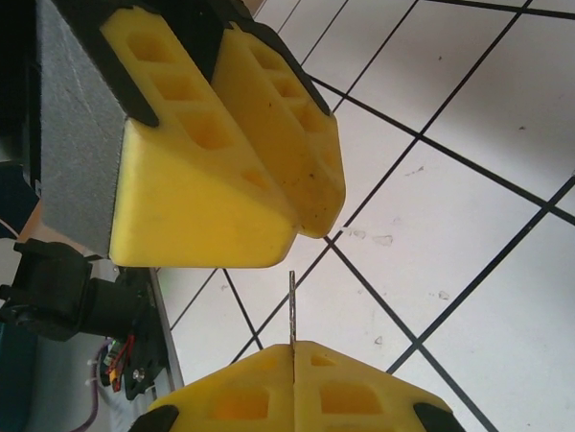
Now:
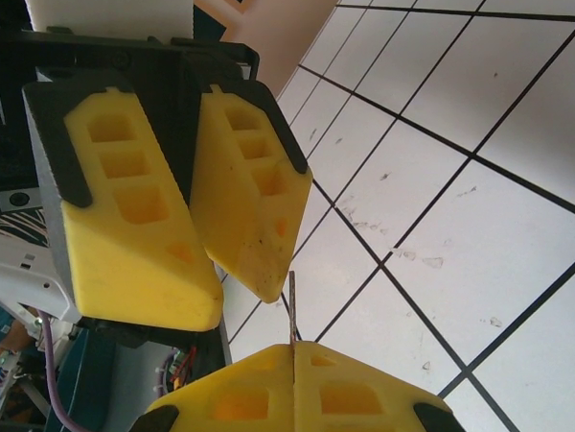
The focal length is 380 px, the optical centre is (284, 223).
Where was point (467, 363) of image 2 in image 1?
[417, 335]
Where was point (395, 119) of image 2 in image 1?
[342, 98]
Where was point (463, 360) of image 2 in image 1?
[414, 333]
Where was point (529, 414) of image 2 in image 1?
[474, 378]
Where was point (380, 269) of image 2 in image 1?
[331, 248]
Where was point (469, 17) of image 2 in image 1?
[413, 0]
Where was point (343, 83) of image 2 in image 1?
hidden
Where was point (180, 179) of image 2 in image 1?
hidden
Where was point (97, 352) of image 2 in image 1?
[15, 348]
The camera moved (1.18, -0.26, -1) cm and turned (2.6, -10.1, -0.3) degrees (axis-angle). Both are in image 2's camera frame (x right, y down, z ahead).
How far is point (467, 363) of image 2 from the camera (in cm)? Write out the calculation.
Match in image 1: (417, 335)
Lens distortion: small
With the camera's turn undone = (417, 335) rotated by (-2.6, 10.1, 0.3) degrees = (500, 365)
Disparity in x = 500 - 467 = 33 px
Pixels from centre = 500 - 284 = 216 px
Depth = (focal length · move right - pixels from centre · move ahead) / disparity = (380 · 1.18 - 216 · (-1)) / 33 = (448.4 - (-216)) / 33 = 664.4 / 33 = 20.1 cm
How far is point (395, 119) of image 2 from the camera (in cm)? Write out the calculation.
Match in image 1: (342, 98)
Lens distortion: small
With the camera's turn undone = (342, 98) rotated by (-2.6, 10.1, 0.3) degrees = (412, 112)
Disparity in x = 412 - 395 = 17 px
Pixels from centre = 412 - 284 = 128 px
Depth = (focal length · move right - pixels from centre · move ahead) / disparity = (380 · 1.18 - 128 · (-1)) / 17 = (448.4 - (-128)) / 17 = 576.4 / 17 = 33.9 cm
